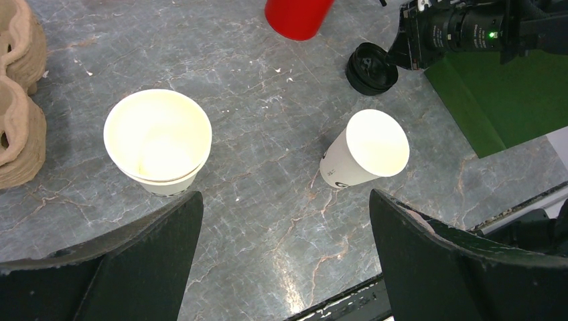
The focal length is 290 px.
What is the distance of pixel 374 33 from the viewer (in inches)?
23.20

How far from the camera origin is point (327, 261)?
0.394 meters

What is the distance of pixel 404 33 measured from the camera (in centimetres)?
43.2

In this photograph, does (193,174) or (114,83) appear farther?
(114,83)

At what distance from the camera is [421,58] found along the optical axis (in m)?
0.427

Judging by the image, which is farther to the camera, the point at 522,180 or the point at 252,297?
the point at 522,180

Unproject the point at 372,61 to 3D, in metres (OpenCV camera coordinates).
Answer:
(0.149, -0.177, 0.510)

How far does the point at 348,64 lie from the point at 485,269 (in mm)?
492

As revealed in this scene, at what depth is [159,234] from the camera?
99 mm

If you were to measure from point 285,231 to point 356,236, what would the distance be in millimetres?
109

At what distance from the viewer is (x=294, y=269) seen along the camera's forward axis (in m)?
0.376

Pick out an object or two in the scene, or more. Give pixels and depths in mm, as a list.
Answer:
- table [268,168]: 413 mm

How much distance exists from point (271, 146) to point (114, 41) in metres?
0.266

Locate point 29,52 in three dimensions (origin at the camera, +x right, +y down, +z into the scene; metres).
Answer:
(-0.266, -0.112, 0.294)

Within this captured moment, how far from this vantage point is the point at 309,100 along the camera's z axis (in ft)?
1.567

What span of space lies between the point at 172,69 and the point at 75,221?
23.4cm

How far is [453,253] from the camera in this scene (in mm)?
74
